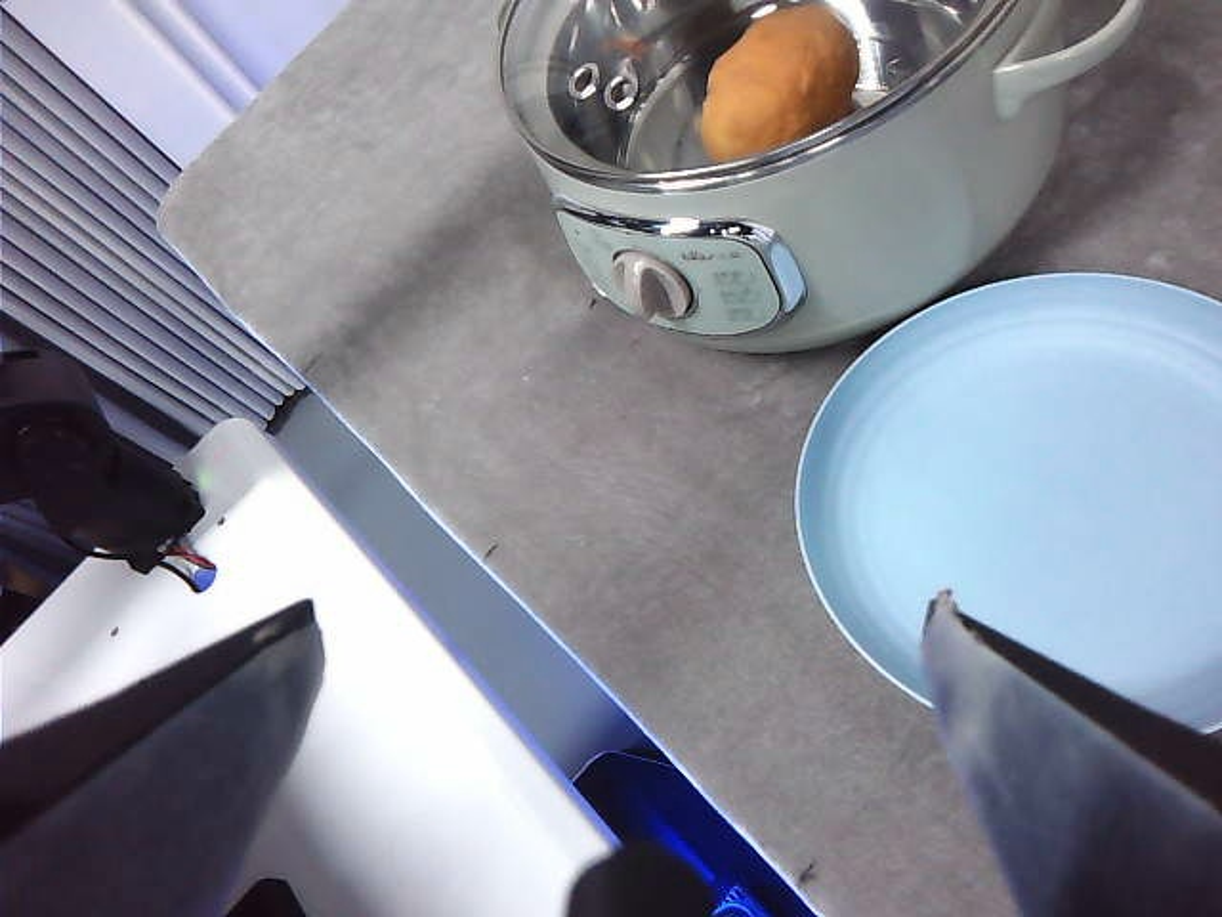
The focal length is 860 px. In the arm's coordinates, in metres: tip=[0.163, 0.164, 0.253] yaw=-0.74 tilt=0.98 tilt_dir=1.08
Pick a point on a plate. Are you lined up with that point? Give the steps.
Plate: at (1041, 488)
Going straight down, the gripper lands at: (838, 848)
Gap right in the picture: about 0.100 m
Gap up in the picture: about 0.131 m
Picture right, in the arm's axes = (cos(yaw), sin(yaw)) = (cos(-0.74), sin(-0.74)) = (0.738, -0.674)
Picture up, in the arm's axes = (-sin(yaw), cos(yaw)) = (0.674, 0.738)
Move = gap right * picture right + gap up * picture up = 0.100 * (0.738, -0.674) + 0.131 * (0.674, 0.738) = (0.162, 0.029) m
Target = tip + move = (0.163, 0.164) + (0.162, 0.029) = (0.325, 0.193) m
Distance to move = sqrt(0.162^2 + 0.029^2) = 0.165 m
Lined up (within 0.02 m)? 0.165 >= 0.02, so no
